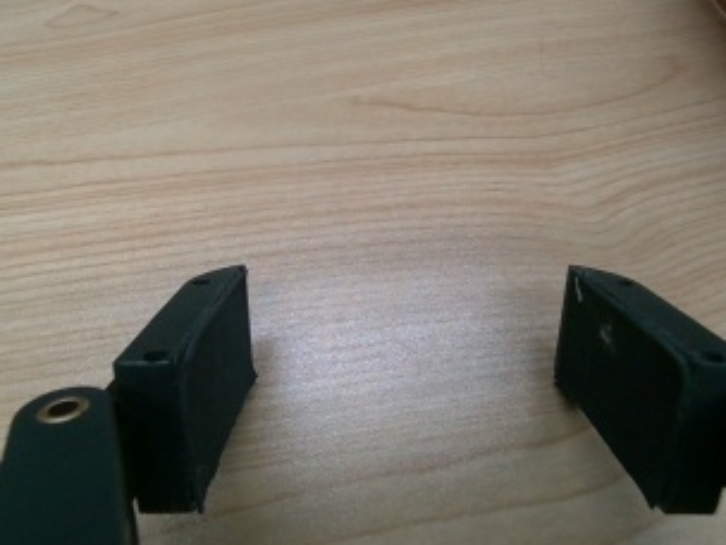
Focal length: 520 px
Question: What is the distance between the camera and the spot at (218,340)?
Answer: 7.7 cm

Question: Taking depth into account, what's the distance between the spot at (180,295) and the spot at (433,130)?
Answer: 8.7 cm

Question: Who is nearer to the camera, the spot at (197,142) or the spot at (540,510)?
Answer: the spot at (540,510)

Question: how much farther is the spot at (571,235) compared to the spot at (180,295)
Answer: 4.3 cm

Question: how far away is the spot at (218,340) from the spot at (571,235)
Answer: 8.8 cm

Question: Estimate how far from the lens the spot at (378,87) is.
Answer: 14.8 cm

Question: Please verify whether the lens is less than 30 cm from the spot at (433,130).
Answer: yes

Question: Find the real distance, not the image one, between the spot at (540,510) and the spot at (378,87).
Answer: 11.4 cm

